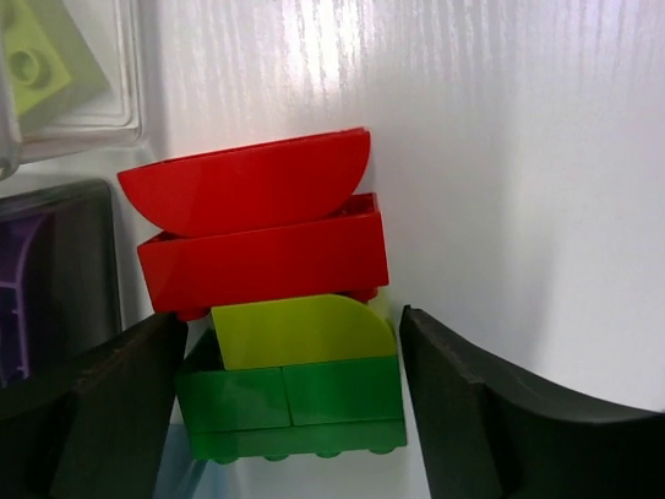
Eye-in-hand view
(1) what is distance of point (636, 346) to the camera
Give it in centimeters. Reply in plain English.
Solution: Somewhere near 15.3 cm.
(2) Distance of point (382, 59) relative to point (178, 93)? Give it in centimeters. Reply in plain English.
Solution: It's about 6.0 cm.
(3) Range to point (632, 70)? Give it in centimeters. Reply in plain English.
Solution: 13.2 cm, roughly.
(4) Find the distance between point (116, 102) and the camera. Give it in centimeters. Reply in plain English.
Solution: The depth is 14.2 cm.
(5) Distance from point (632, 70) to point (636, 346)? Give it in centimeters. Reply in plain English.
Solution: That's roughly 8.3 cm.
(6) how far is it point (116, 102) to point (158, 17)
Give it in centimeters. Reply in plain English.
Solution: About 2.7 cm.
